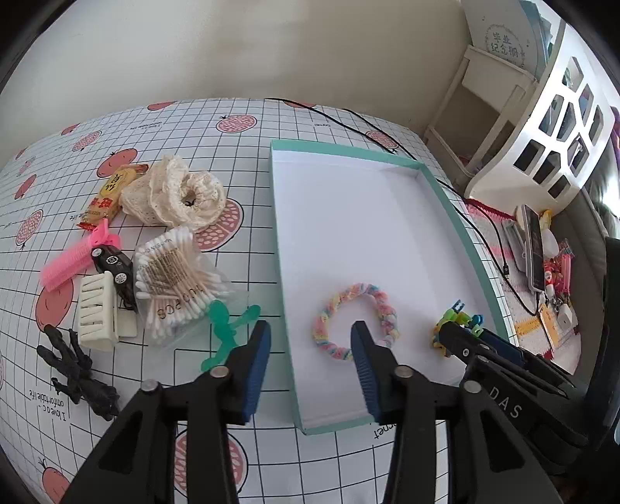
Input: Find the depth of the spot at pixel 342,352.
Output: It's about 17.9 cm away.
Input: Report the depth value at the spot at pixel 265,220.
Output: 24.8 cm, roughly.
Input: How far back from the lens is the spot at pixel 369,242?
Output: It's 25.5 cm away.
Input: What's the camera depth reading for the spot at pixel 452,389?
Output: 6.2 cm or so.
Input: how about the spot at pixel 436,271, is it farther than 13 cm from the camera
Output: yes
Input: distance from camera to the spot at pixel 229,364?
Output: Roughly 7.7 cm.
